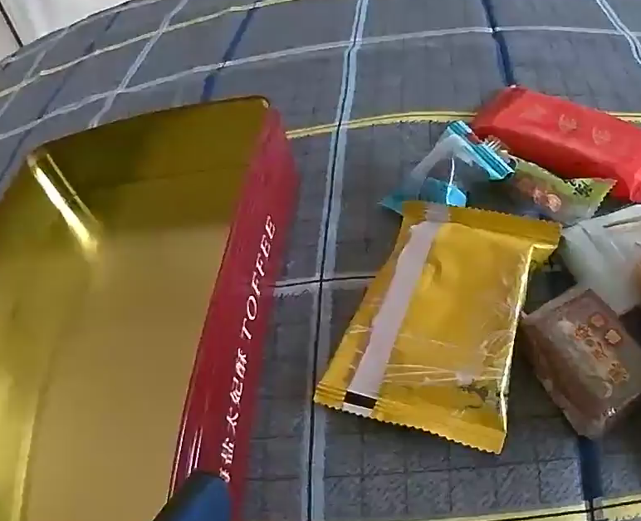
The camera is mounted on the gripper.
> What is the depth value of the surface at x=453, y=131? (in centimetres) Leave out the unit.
24.3
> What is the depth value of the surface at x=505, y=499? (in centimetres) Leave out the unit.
15.6
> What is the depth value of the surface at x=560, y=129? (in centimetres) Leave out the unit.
24.1
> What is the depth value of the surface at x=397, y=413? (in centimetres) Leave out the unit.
17.8
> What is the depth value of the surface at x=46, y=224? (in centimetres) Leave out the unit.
30.4
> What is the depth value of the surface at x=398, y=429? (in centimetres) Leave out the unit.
18.3
